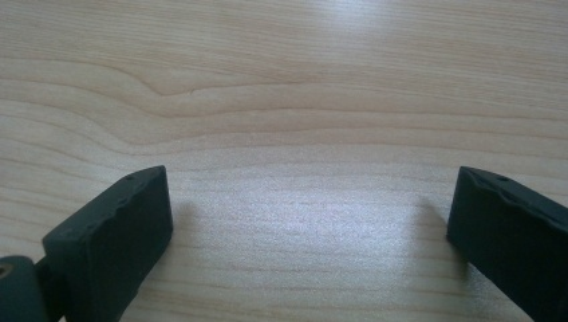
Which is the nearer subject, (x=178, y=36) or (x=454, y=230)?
(x=454, y=230)

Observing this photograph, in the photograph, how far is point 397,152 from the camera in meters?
0.112

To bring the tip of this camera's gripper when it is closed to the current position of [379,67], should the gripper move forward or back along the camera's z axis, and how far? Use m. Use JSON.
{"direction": "forward", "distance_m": 0.018}

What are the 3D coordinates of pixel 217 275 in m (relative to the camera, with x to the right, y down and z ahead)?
(-0.021, 0.036, 0.093)

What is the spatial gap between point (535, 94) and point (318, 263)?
0.119 metres

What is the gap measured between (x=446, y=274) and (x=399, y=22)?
0.117 meters

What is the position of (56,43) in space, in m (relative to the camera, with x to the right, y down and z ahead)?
(-0.108, -0.056, 0.137)

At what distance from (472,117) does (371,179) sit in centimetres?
5.3

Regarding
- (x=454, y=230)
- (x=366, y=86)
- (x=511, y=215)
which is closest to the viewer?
(x=511, y=215)

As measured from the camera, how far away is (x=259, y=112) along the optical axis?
12.0 centimetres

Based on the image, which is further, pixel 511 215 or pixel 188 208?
pixel 188 208

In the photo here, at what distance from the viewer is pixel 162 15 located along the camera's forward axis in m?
0.146

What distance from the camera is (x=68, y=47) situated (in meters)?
0.136

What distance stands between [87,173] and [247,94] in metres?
0.068

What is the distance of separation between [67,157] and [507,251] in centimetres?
14.4

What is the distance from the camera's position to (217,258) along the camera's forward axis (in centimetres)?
9.5

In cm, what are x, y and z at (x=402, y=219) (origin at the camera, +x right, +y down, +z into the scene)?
(4.1, 2.0, 10.0)

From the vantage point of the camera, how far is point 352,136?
0.115 m

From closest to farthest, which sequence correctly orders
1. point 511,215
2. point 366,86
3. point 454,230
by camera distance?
point 511,215
point 454,230
point 366,86

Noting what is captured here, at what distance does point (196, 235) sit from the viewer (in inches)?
3.86

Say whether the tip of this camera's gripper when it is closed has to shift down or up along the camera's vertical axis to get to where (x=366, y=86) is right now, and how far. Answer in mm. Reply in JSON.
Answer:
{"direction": "up", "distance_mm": 41}

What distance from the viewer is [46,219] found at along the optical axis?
10.1cm

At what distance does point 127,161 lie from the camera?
110 mm

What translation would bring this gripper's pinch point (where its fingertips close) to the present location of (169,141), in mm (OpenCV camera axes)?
(-53, -16, 2)

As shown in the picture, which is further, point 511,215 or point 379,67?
point 379,67

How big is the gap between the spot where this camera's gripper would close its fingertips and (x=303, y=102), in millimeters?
34

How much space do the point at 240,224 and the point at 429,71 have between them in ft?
0.346
